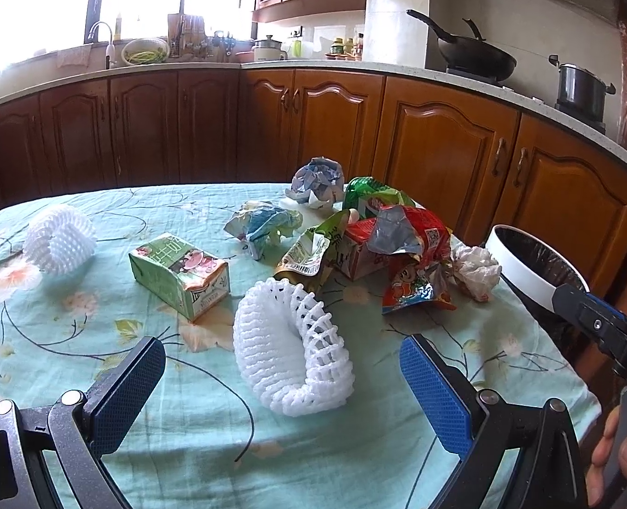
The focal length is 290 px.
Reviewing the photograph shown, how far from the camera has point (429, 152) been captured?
0.79m

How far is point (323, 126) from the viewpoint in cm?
105.0

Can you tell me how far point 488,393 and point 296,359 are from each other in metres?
0.10

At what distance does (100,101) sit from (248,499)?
4.754 feet

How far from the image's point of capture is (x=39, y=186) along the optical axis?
2.685 feet

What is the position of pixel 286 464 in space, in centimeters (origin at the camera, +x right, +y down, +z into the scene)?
(-1.1, 11.2, 12.2)

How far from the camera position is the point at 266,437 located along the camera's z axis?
0.13m

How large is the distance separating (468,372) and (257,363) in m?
0.15

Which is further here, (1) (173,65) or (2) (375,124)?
(1) (173,65)

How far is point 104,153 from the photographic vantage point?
101.5 cm

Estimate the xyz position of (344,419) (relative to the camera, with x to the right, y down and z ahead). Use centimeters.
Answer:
(2.1, 10.0, 15.2)

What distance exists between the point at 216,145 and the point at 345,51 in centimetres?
92.8

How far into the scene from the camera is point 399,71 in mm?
734

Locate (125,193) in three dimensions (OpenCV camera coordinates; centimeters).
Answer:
(-30.1, -10.1, 38.3)

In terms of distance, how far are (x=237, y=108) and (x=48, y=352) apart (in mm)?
1555

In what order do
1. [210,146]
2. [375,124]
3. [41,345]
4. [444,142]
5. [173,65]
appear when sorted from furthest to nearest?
[210,146], [173,65], [375,124], [444,142], [41,345]

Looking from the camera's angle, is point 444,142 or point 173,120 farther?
point 173,120

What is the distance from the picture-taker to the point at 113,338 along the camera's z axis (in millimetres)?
168

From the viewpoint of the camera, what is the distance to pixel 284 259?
19.9 cm

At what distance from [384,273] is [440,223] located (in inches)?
3.30

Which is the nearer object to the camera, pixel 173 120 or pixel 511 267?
pixel 511 267

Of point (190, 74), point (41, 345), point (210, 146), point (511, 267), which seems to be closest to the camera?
point (41, 345)

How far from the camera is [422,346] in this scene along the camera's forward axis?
10.0 cm
